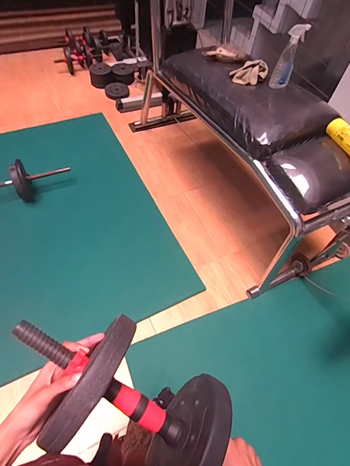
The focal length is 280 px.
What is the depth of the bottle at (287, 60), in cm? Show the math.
Edges: (302, 24), (275, 89)
True size ≈ 28.9 cm
Size in the image = √((302 - 275)² + (89 - 24)²) = 70 px
Distance from the camera = focal length × true size / size in the image = 280 × 28.9 / 70 = 115.6 cm
